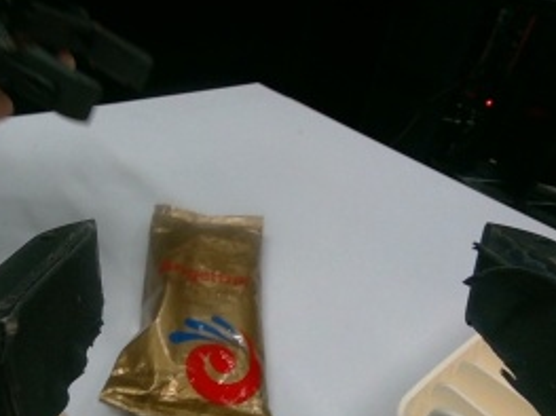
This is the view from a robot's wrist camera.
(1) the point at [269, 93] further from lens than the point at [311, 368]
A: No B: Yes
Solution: B: Yes
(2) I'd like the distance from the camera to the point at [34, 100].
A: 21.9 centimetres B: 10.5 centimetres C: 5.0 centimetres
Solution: A: 21.9 centimetres
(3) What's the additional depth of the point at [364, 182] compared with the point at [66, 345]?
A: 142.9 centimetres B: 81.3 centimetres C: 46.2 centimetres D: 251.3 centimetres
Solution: C: 46.2 centimetres
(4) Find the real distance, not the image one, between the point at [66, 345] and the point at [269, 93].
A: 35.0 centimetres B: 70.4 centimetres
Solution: B: 70.4 centimetres
